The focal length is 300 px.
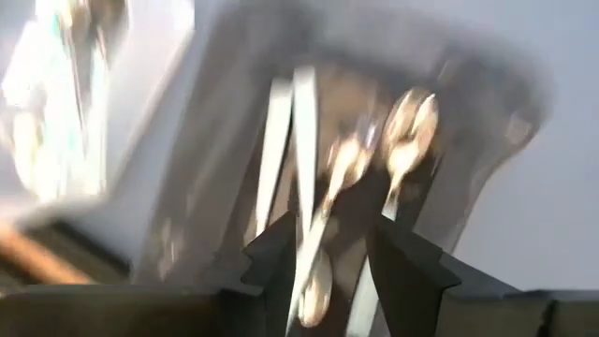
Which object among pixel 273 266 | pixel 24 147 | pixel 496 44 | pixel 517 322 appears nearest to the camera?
pixel 517 322

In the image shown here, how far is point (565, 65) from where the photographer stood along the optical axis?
172 millimetres

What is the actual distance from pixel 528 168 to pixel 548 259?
0.057 m

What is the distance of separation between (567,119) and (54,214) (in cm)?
35.7

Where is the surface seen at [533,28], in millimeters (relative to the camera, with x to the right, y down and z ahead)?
(133, -83, 173)

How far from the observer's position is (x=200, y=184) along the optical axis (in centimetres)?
21.5

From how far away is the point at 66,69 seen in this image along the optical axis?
8.83 inches

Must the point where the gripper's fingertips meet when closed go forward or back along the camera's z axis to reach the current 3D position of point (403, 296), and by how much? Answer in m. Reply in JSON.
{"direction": "back", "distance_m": 0.034}

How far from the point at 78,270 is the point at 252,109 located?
0.567 ft

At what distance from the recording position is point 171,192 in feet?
0.719

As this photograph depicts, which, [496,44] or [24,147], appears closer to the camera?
[496,44]

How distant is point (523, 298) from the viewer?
40 millimetres

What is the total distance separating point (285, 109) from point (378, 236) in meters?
0.123

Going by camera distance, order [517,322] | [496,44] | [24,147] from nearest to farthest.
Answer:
[517,322] < [496,44] < [24,147]

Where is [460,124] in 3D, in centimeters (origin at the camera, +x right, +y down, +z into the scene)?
(9.6, -2.8, 18.3)

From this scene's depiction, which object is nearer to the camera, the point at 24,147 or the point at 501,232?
the point at 501,232

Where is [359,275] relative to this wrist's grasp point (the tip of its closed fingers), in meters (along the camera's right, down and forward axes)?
(0.026, 0.046, 0.079)

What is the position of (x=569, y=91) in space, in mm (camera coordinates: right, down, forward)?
(153, -46, 172)

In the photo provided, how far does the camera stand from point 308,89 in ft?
0.633

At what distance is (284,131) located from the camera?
193mm

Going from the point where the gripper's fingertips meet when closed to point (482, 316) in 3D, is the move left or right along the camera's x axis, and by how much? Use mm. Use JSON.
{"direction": "right", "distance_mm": 18}

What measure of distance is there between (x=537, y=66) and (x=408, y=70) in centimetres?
7.2

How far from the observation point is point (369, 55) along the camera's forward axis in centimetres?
18.9

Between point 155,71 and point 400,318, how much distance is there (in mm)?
216

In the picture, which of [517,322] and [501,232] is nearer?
[517,322]

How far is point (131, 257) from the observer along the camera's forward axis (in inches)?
9.02

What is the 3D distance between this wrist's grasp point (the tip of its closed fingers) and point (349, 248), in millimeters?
89
